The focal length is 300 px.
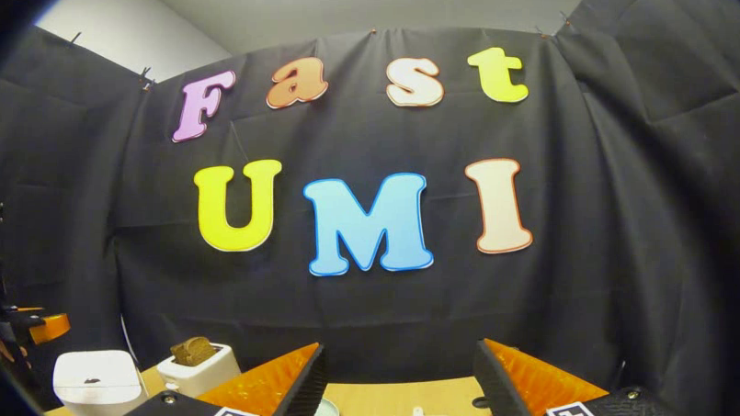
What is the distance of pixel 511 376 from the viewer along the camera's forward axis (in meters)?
0.094

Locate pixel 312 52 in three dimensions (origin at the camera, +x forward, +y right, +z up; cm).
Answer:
(98.6, -23.7, 67.8)

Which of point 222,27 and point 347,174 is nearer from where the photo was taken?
point 347,174

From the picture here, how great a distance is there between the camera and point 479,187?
32.29 inches

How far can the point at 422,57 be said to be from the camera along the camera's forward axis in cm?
94.9

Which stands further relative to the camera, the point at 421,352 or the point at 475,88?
the point at 475,88

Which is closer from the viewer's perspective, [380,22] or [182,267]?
[182,267]

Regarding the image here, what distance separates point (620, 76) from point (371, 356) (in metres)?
1.223

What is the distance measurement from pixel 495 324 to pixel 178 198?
113.2 centimetres

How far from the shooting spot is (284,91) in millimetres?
959

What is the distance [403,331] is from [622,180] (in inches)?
30.98

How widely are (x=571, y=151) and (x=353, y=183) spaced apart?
683 millimetres

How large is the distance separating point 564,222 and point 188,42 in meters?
3.105

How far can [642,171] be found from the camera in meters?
0.521

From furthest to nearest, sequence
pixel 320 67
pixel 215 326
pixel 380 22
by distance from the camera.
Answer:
1. pixel 380 22
2. pixel 320 67
3. pixel 215 326

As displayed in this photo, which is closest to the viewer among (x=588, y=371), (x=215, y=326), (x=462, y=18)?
(x=588, y=371)

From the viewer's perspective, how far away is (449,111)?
888 mm

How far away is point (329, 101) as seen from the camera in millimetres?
935

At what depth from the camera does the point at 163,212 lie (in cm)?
89.1

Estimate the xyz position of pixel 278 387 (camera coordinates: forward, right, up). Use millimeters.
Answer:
(95, -40, -81)

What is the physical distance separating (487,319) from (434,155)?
1.866 ft

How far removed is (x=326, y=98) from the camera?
0.939 meters

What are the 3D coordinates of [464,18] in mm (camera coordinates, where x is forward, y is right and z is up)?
(1733, 663, 1651)
